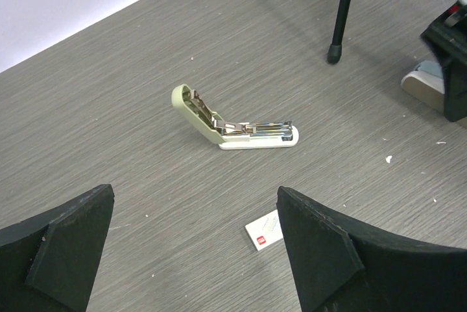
gap fingertips the stapler = 220 mm.
